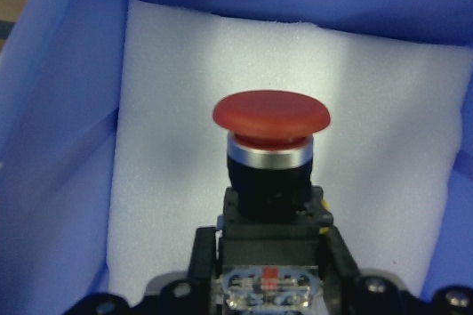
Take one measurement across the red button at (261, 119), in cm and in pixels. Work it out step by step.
Real size ≈ 4.1 cm
Edges: (213, 119), (330, 119)
Size in pixels = 330 - 213 = 117 px
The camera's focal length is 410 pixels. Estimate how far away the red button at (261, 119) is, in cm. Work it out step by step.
Distance = focal length · real size / size in pixels = 410 · 4.1 / 117 = 14.4 cm
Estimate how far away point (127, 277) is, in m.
0.220
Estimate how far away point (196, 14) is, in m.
0.196
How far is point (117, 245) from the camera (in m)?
0.216
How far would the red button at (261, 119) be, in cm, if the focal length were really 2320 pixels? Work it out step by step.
Distance = focal length · real size / size in pixels = 2320 · 4.1 / 117 = 81.3 cm
